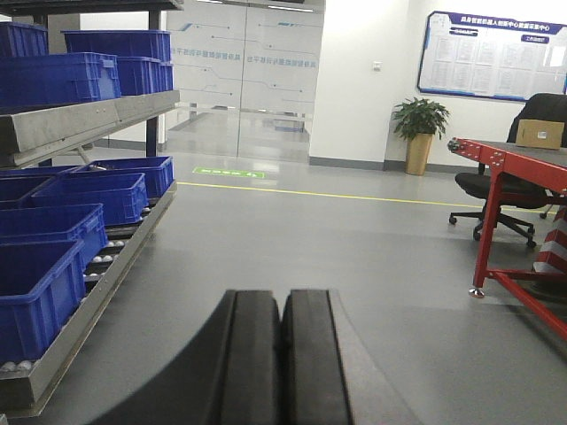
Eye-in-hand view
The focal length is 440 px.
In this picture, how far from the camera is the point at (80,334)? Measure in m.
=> 1.17 m.
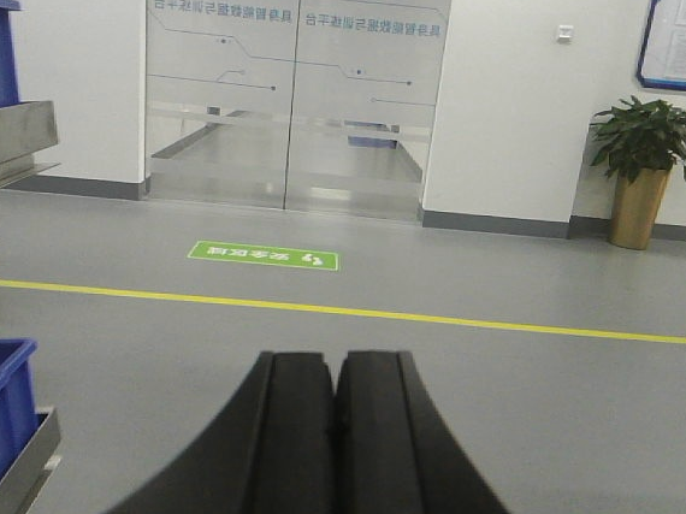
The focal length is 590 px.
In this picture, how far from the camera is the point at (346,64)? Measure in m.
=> 3.76 m.
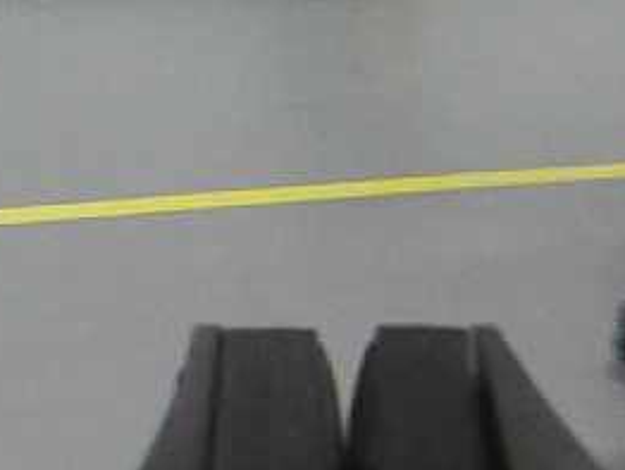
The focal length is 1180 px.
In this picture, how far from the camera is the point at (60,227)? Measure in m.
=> 2.00 m.
